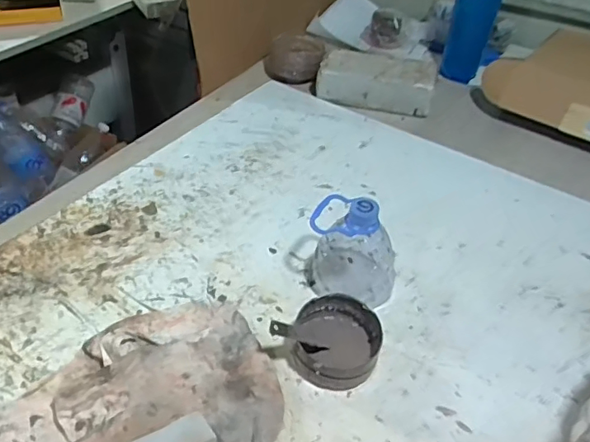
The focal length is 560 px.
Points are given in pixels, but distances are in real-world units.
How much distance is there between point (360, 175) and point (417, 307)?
26.8 cm

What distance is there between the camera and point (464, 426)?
0.55 m

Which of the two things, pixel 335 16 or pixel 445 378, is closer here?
pixel 445 378

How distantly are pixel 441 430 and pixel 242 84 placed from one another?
75.7cm

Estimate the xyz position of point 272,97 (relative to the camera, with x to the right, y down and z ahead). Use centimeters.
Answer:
(-4.3, -23.3, 105.0)

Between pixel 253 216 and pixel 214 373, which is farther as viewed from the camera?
pixel 253 216

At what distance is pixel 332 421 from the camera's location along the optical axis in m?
0.54

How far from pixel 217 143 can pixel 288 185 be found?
0.16m

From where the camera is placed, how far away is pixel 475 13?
3.596 feet

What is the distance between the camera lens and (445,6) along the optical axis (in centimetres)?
127.4

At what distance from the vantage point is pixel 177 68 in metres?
1.69

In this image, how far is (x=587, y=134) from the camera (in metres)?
0.94

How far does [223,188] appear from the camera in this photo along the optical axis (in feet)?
2.69

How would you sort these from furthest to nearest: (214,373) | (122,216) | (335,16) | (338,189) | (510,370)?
(335,16) → (338,189) → (122,216) → (510,370) → (214,373)

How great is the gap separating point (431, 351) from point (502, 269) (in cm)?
17.4

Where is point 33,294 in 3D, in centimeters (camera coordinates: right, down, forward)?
(-30.4, 8.6, 63.0)

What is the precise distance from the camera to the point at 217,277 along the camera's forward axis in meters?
0.68

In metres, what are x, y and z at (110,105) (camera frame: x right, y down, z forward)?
(-0.673, -0.419, 1.989)

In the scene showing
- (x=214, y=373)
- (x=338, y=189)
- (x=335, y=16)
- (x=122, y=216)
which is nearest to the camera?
(x=214, y=373)

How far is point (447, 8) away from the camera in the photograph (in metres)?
1.27

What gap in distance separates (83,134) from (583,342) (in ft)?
4.77

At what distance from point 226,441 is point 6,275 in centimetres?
34.6

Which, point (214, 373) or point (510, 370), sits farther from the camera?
point (510, 370)
